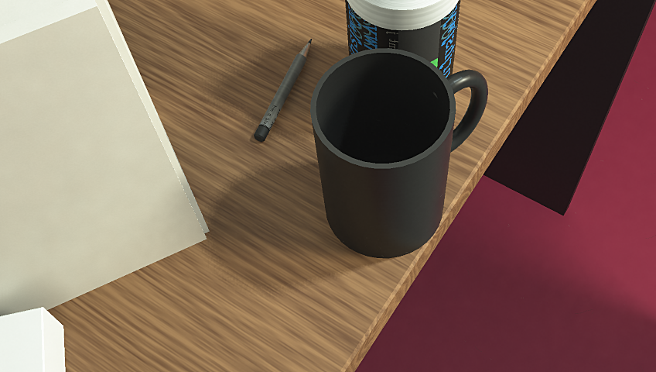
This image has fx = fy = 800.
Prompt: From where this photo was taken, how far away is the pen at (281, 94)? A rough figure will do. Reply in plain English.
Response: In this image, the depth of the pen at (281, 94) is roughly 554 millimetres.

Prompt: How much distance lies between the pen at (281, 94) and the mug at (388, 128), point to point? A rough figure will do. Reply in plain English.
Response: A string stretched from the pen at (281, 94) to the mug at (388, 128) would measure 91 millimetres.

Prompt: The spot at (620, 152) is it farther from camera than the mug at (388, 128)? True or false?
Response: True.

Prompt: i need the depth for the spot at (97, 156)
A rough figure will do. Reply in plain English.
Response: The spot at (97, 156) lies at roughly 397 millimetres from the camera.

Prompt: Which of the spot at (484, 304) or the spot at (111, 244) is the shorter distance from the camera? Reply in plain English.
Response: Measured from the camera, the closer of the spot at (484, 304) and the spot at (111, 244) is the spot at (111, 244).

